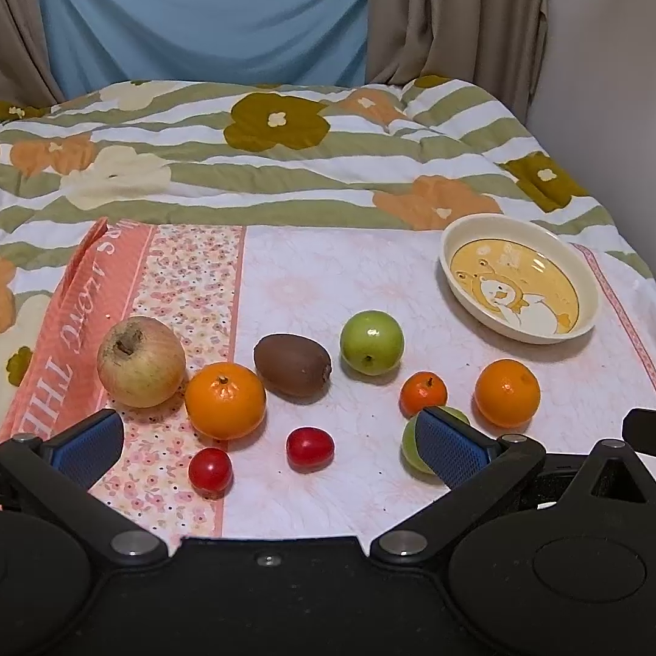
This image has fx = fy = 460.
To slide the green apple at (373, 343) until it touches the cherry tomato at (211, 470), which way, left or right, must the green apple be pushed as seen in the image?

Left

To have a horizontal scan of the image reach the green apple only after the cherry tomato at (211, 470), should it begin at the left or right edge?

Left

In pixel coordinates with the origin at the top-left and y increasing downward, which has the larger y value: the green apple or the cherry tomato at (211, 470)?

The cherry tomato

